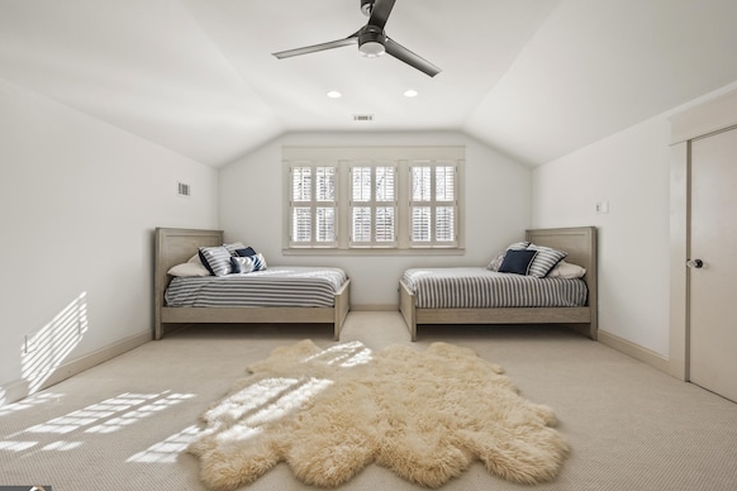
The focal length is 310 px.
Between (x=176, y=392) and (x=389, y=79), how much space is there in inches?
125

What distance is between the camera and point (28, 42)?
6.12ft

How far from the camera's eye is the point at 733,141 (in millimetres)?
1889

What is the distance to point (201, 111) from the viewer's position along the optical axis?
10.6 ft

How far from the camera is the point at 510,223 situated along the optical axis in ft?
14.9

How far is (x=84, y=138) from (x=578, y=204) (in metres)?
4.81

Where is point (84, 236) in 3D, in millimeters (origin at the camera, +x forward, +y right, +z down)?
(2527, -2265, -79)

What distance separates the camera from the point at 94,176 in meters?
2.61

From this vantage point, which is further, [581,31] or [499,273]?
[499,273]

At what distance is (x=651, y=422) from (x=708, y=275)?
3.77 ft

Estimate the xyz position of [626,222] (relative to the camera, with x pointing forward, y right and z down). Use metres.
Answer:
(2.78, 2.39, -0.22)

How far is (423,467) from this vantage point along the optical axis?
1.31 metres

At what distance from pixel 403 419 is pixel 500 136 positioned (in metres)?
3.76

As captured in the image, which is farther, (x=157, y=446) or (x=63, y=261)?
(x=63, y=261)

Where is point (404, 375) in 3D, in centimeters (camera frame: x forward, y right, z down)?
(225, 27, 94)

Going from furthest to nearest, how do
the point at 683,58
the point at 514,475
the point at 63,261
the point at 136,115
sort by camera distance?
1. the point at 136,115
2. the point at 63,261
3. the point at 683,58
4. the point at 514,475

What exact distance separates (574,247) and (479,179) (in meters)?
1.64

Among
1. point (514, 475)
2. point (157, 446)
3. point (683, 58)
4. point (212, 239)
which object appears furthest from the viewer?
point (212, 239)

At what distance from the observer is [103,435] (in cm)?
165

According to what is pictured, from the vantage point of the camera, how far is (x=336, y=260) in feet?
15.1

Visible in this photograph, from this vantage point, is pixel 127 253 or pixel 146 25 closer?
pixel 146 25

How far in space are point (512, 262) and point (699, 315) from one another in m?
1.69

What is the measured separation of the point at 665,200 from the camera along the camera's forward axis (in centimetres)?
238
